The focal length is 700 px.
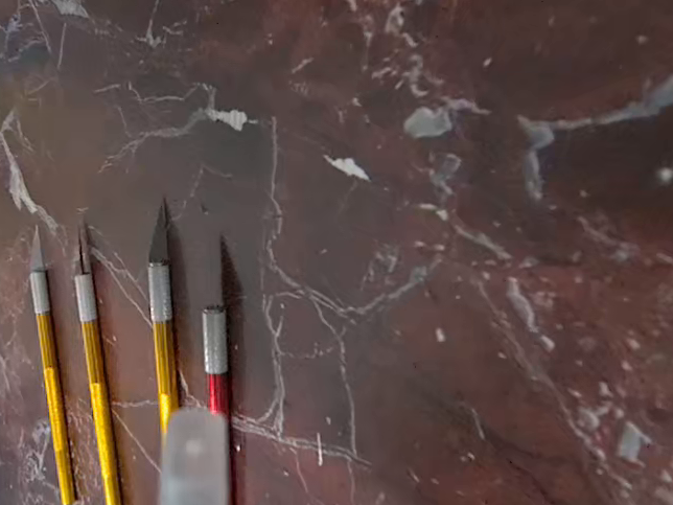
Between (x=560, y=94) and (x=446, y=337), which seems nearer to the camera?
(x=560, y=94)

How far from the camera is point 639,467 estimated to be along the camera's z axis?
15.3cm

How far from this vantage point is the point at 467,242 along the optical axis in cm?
17.2

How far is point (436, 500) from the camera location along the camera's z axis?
189mm

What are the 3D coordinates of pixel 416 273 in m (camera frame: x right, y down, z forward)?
(0.018, 0.004, 0.183)

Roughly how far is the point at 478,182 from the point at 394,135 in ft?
0.084

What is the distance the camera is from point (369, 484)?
204 mm

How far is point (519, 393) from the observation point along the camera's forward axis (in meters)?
0.169

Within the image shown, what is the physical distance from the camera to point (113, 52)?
27.4cm

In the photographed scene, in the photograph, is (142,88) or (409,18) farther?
(142,88)

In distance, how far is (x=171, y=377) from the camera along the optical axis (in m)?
0.265

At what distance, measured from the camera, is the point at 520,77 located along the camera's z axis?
158mm

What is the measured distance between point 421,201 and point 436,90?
2.5 cm

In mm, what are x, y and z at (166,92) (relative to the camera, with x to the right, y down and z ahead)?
(-63, -55, 252)

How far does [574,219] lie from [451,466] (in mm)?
65

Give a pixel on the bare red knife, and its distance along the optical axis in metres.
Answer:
(215, 366), 0.239 metres

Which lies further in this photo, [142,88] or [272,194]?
[142,88]

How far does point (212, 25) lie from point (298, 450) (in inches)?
5.12
